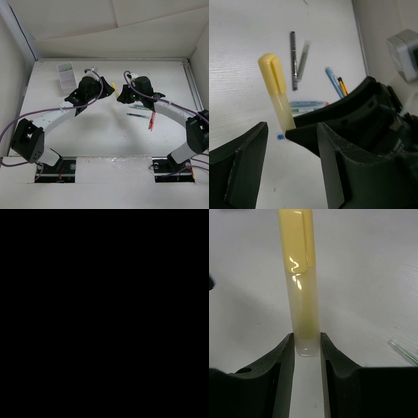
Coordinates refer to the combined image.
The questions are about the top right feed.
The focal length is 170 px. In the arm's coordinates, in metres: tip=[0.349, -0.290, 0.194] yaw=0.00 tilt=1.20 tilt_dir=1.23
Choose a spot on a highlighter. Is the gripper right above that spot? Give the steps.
Highlighter: at (274, 85)
Where the gripper would land: (225, 132)
Offset right in the image: about 0.007 m
Offset up in the image: about 0.047 m
Image right, in the arm's axes = (cos(yaw), sin(yaw)) = (cos(0.00), sin(0.00)) = (1.000, 0.000)
Image up, in the arm's axes = (-sin(yaw), cos(yaw)) = (0.000, 1.000)
Move = offset right * image right + offset up * image up = 0.007 * (1.000, 0.000) + 0.047 * (0.000, 1.000) = (0.007, 0.047) m
Target = tip + move = (0.349, -0.290) + (0.007, 0.047) = (0.356, -0.243) m
Length of the move = sqrt(0.007^2 + 0.047^2) = 0.048 m
Lined up (within 0.02 m)? 0.048 >= 0.02, so no
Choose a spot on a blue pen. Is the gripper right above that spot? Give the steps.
Blue pen: at (333, 81)
Where the gripper would land: (225, 132)
Offset right in the image: about 0.286 m
Offset up in the image: about 0.147 m
Image right, in the arm's axes = (cos(yaw), sin(yaw)) = (cos(0.00), sin(0.00)) = (1.000, 0.000)
Image up, in the arm's axes = (-sin(yaw), cos(yaw)) = (0.000, 1.000)
Move = offset right * image right + offset up * image up = 0.286 * (1.000, 0.000) + 0.147 * (0.000, 1.000) = (0.286, 0.147) m
Target = tip + move = (0.349, -0.290) + (0.286, 0.147) = (0.635, -0.143) m
Length of the move = sqrt(0.286^2 + 0.147^2) = 0.322 m
Lined up (within 0.02 m)? 0.322 >= 0.02, so no
